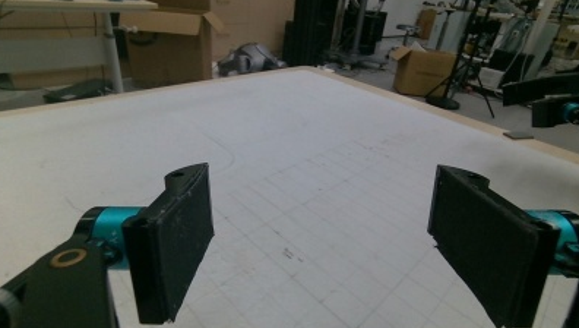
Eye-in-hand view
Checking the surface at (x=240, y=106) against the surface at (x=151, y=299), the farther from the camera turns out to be the surface at (x=240, y=106).
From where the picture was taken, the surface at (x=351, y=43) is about 3.737 meters away.
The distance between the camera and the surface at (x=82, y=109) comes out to 0.383 meters.
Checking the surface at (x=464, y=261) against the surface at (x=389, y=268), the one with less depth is the surface at (x=464, y=261).
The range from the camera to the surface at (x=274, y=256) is 0.211 meters.
